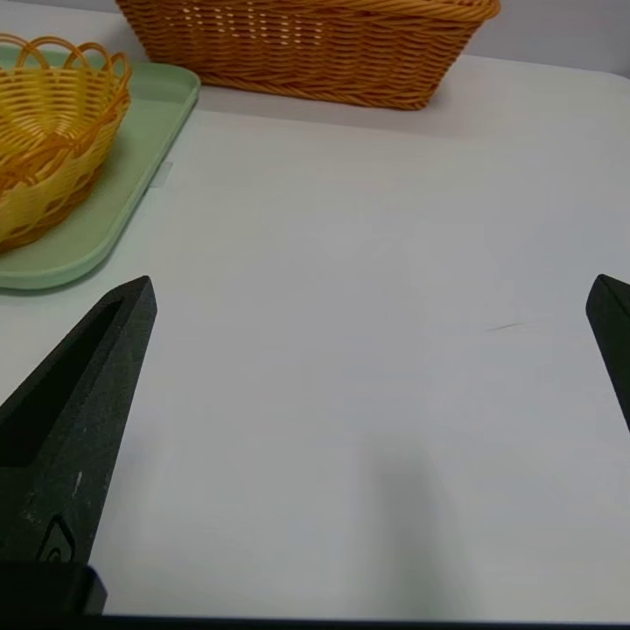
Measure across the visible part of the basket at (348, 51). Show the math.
True size ≈ 23.5 cm
Opposite edges: (148, 54), (458, 54)
Apparent size = 458 - 148 = 310 px
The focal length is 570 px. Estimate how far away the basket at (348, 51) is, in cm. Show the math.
Depth = focal length × true size / apparent size = 570 × 23.5 / 310 = 43.2 cm
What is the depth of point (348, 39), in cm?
40.4
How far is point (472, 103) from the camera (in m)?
0.478
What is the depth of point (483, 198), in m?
0.363
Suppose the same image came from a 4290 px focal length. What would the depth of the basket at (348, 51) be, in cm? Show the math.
Depth = focal length × true size / apparent size = 4290 × 23.5 / 310 = 325.2 cm
